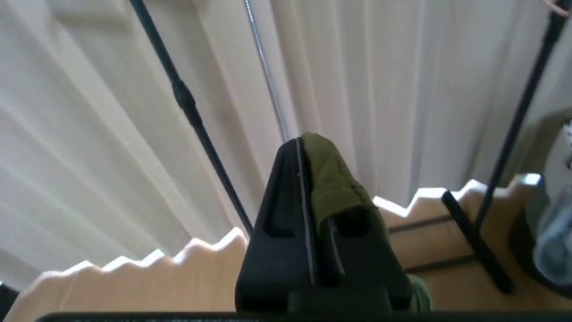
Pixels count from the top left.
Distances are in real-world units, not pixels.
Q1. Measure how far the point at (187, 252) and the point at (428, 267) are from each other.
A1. 100.0 centimeters

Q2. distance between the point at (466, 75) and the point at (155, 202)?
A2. 112.6 centimeters

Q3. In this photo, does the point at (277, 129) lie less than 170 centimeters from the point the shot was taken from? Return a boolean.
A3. true

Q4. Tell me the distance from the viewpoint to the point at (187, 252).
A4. 131.7 centimeters

